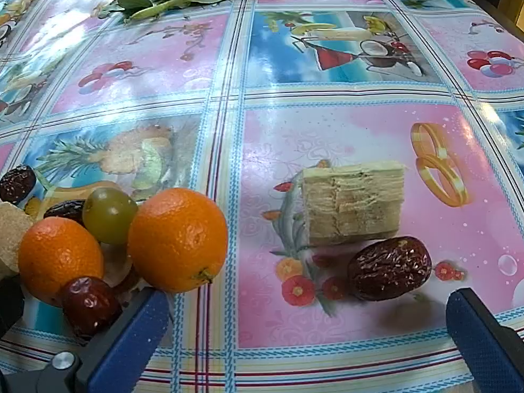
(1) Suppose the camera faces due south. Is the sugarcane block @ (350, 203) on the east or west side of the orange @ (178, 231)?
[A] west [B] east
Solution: A
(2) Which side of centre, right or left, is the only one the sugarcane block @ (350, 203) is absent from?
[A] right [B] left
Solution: B
